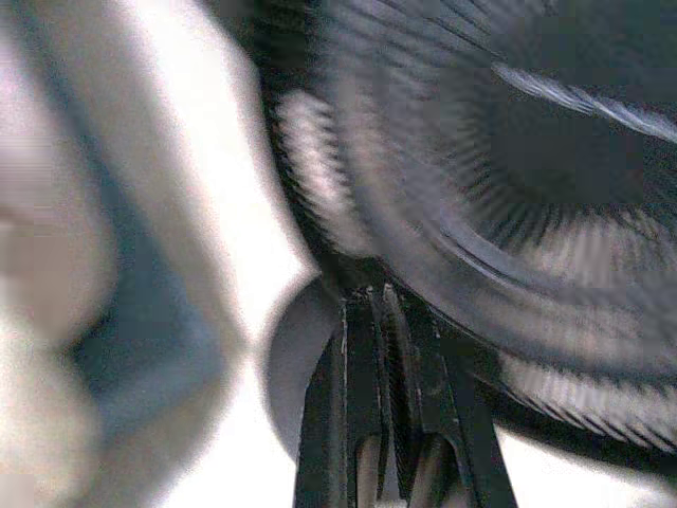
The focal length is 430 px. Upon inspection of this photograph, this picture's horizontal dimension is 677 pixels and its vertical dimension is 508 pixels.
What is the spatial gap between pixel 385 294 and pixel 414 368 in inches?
1.05

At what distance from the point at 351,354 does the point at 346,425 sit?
0.049 feet

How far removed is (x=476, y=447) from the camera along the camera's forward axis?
0.066 metres

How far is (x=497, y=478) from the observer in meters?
0.063

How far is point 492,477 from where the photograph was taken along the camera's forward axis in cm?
6.3

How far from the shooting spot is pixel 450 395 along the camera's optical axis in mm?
72

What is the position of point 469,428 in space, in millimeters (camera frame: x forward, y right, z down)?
(68, 21, 28)

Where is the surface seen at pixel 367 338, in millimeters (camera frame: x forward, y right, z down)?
(83, 6, 17)

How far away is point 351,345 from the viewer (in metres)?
0.081

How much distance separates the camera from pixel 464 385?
0.245ft

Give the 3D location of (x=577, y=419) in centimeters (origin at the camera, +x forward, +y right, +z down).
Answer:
(21.2, 11.9, 8.4)

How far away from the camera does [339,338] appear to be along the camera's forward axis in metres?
0.084

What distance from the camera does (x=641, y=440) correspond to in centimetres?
19.6

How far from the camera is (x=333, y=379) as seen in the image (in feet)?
0.246
